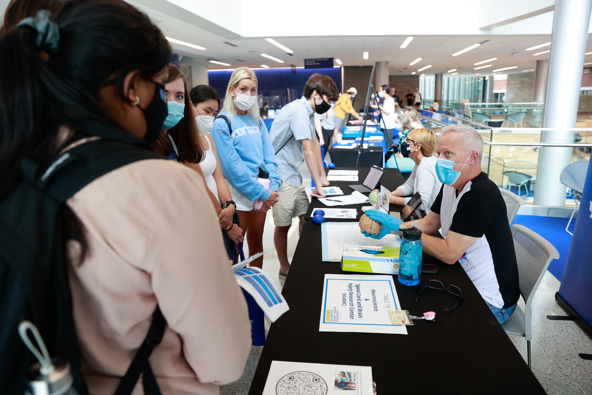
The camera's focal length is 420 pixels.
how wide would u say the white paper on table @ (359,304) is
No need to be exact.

Approx. 1 foot

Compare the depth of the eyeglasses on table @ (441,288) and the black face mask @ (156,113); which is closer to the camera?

The black face mask

